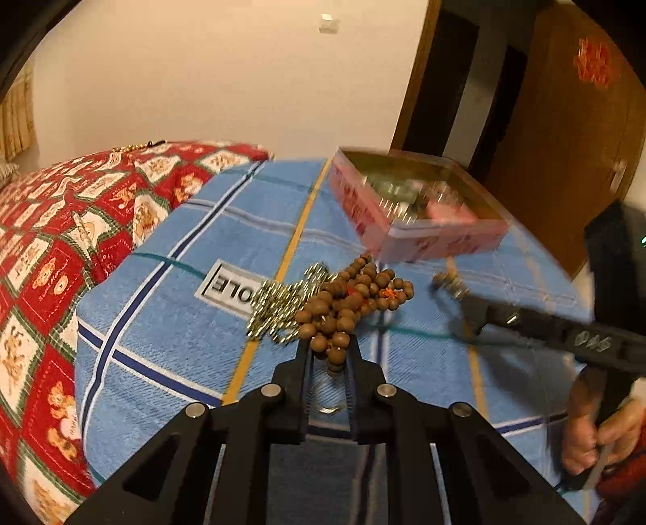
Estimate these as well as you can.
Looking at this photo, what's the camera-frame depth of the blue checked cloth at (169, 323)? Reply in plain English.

Approximately 126 mm.

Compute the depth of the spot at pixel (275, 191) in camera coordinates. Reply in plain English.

It's about 250 mm away.

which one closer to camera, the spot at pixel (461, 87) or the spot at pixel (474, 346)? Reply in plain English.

The spot at pixel (474, 346) is nearer.

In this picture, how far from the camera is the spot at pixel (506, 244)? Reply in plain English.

Around 283 mm.

